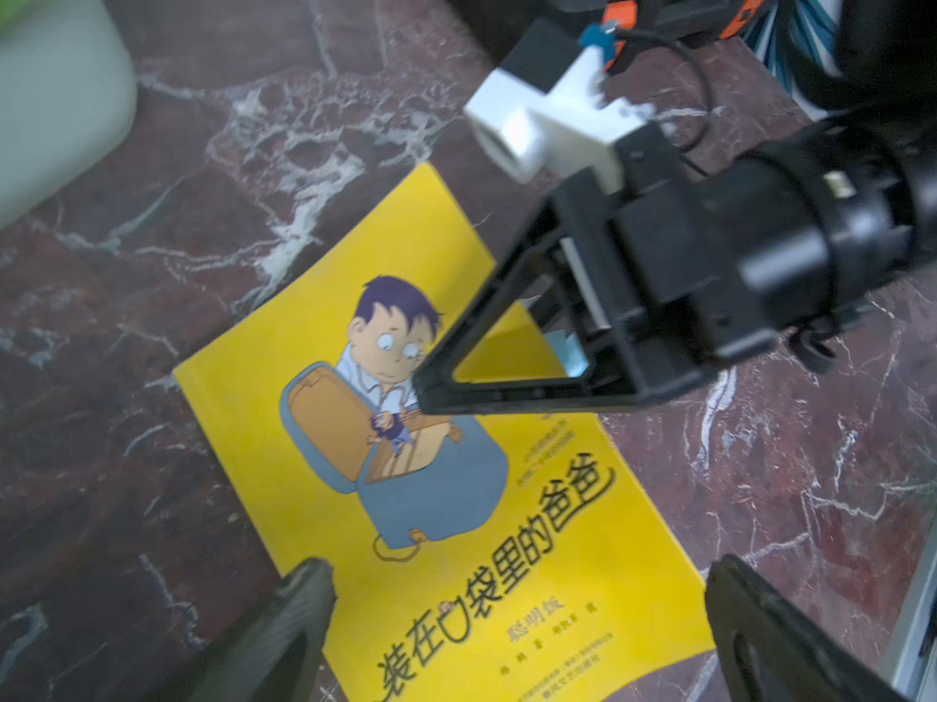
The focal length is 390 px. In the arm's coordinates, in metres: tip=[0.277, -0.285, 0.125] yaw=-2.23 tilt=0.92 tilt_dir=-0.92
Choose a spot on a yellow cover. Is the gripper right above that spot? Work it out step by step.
Yellow cover: at (517, 581)
Spot straight below the gripper: (465, 557)
Error right in the picture ≈ 0.018 m
Error up in the picture ≈ -0.008 m
Picture right, in the arm's axes = (cos(yaw), sin(yaw)) = (cos(-2.23), sin(-2.23)) = (-0.612, -0.790)
Picture up, in the arm's axes = (-sin(yaw), cos(yaw)) = (0.790, -0.612)
Move = error right * picture right + error up * picture up = 0.018 * (-0.612, -0.790) + (-0.008) * (0.790, -0.612) = (-0.017, -0.009) m
Target = tip + move = (0.277, -0.285) + (-0.017, -0.009) = (0.260, -0.294) m
Distance to move = sqrt((-0.017)^2 + (-0.009)^2) = 0.019 m
Lined up (within 0.02 m)? 0.019 < 0.02, so yes
